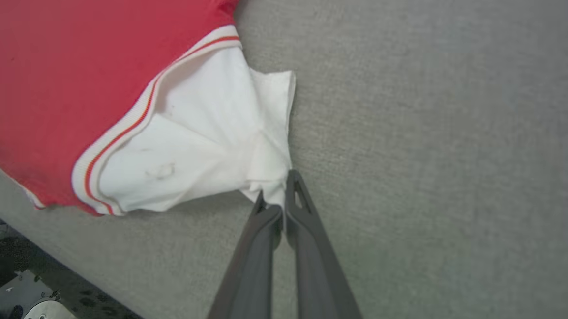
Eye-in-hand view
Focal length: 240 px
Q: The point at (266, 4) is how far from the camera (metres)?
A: 0.190m
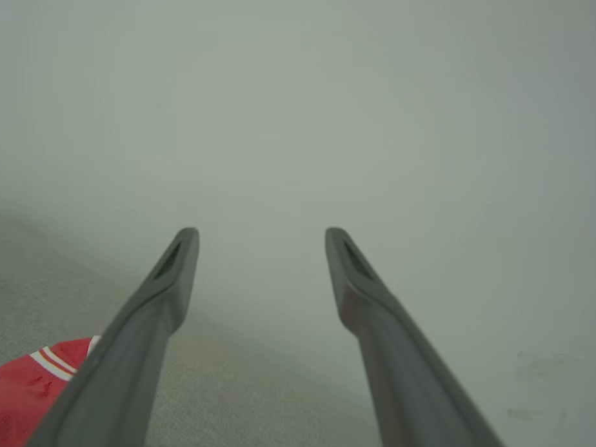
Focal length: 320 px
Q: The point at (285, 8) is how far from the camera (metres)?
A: 0.457m
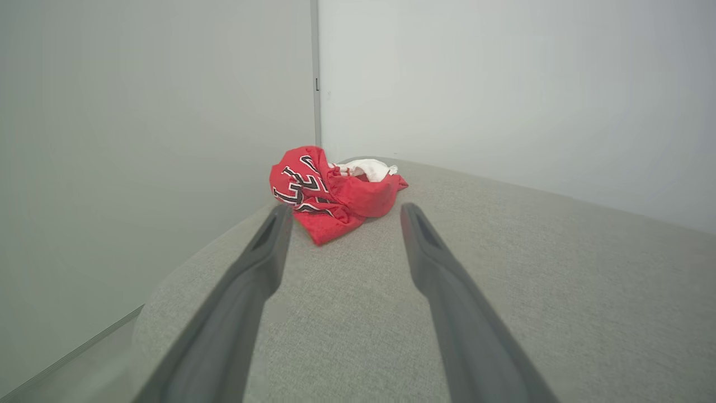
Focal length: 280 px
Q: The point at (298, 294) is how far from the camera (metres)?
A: 0.267m
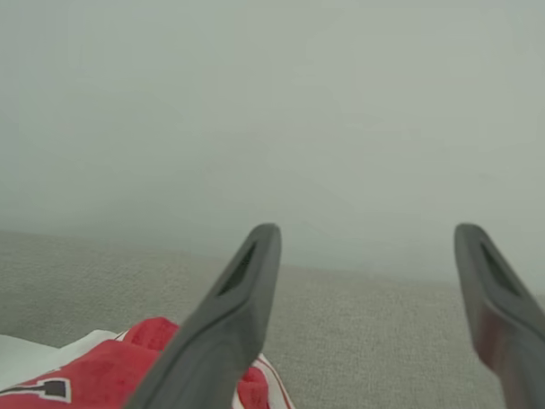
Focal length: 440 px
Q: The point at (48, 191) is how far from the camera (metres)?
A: 0.720m
